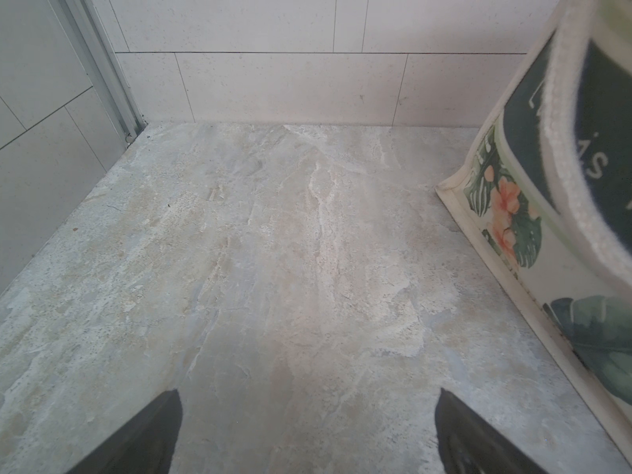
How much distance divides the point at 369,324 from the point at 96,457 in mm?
155

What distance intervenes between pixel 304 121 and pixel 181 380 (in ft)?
1.131

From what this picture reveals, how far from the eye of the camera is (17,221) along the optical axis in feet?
0.756

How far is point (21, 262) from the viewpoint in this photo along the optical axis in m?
0.228

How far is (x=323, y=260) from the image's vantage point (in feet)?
0.720

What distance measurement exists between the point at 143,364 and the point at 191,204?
0.148 metres

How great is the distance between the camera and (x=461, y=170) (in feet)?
0.821

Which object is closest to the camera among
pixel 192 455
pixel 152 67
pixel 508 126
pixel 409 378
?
pixel 192 455

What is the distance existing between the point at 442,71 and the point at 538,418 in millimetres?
380

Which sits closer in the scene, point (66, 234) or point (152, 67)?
point (66, 234)

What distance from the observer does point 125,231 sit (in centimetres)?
24.1

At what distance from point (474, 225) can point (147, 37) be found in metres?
0.441

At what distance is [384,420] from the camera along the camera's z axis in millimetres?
148

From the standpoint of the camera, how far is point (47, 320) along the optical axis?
0.598 ft

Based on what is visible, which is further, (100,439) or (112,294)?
(112,294)

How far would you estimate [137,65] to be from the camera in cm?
35.9

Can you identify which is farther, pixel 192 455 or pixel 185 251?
pixel 185 251

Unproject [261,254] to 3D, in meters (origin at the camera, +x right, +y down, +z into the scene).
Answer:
(-0.047, 0.015, 0.223)

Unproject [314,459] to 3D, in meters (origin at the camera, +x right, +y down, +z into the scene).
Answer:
(-0.001, 0.110, 0.136)

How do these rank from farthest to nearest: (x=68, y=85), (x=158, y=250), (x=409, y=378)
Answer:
(x=68, y=85) → (x=158, y=250) → (x=409, y=378)

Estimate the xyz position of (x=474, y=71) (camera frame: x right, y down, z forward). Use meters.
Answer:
(0.213, -0.209, 0.368)

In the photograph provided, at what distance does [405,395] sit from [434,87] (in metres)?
0.380

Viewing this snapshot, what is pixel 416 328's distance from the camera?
0.603 feet
